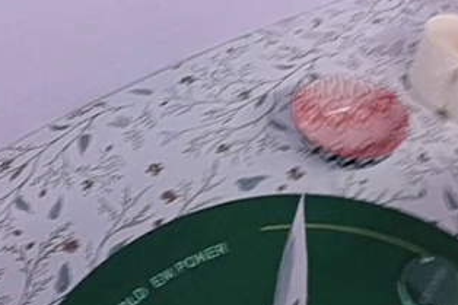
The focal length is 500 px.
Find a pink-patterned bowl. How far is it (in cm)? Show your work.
Location: (353, 121)
Edges: (295, 121), (409, 121)
Size in pixels = 409 - 295 = 114 px
Actual size: about 11.4 cm
Distance = focal length * actual size / size in pixels = 500 * 11.4 / 114 = 50.0 cm
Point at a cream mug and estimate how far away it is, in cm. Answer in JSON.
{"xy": [451, 70], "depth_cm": 51.3}
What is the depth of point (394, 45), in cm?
64.7
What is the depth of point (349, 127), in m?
0.52
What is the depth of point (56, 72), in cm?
50.6
